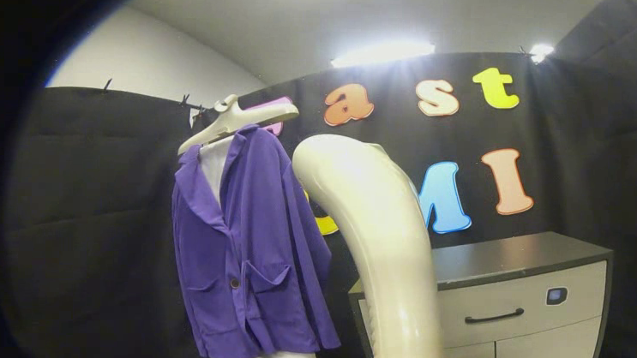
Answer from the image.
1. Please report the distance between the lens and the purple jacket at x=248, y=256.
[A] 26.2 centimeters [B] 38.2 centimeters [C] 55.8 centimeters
C
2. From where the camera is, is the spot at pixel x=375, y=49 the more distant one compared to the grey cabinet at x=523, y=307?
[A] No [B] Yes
B
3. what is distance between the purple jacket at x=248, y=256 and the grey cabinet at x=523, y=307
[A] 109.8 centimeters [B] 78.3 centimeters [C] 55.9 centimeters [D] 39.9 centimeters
C
